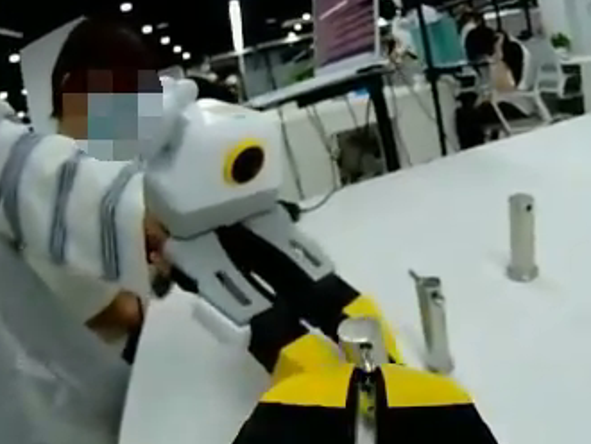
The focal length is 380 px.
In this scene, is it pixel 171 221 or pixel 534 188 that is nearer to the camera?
pixel 171 221

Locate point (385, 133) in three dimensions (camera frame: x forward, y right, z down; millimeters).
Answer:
(883, 216, -215)

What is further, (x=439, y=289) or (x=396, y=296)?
(x=396, y=296)

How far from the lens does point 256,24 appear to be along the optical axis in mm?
4863

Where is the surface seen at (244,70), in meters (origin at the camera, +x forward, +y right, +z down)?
(5.063, -0.774, -2.116)

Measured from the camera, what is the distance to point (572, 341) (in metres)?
0.176

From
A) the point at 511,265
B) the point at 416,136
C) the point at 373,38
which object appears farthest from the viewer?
the point at 416,136

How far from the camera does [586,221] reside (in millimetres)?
284

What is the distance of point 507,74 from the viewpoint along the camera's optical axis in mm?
1737

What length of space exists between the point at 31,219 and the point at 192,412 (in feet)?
0.591

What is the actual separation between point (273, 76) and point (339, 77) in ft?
15.822

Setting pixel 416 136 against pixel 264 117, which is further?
pixel 416 136

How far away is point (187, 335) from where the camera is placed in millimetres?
313

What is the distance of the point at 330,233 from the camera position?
17.35 inches

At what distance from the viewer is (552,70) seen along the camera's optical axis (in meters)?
2.647

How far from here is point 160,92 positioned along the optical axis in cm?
18.4

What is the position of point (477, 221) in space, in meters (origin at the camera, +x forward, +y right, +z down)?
(0.361, 0.187, 0.001)

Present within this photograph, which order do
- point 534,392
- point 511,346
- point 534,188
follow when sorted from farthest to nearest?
point 534,188
point 511,346
point 534,392

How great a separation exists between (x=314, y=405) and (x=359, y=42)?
0.718 metres

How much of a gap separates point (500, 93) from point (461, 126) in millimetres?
331

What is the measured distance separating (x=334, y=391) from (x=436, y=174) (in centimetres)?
49.5

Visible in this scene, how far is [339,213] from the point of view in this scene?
0.492 metres

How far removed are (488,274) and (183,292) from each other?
30.0cm
